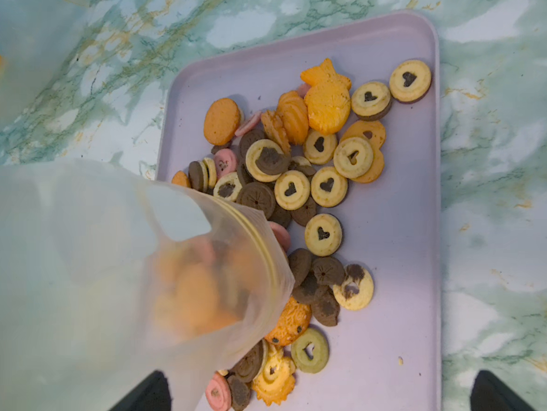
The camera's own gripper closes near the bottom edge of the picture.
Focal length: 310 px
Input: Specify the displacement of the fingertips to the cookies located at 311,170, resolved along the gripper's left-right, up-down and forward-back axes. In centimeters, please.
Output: 0.2 centimetres to the left / 0.2 centimetres up / 17.8 centimetres forward
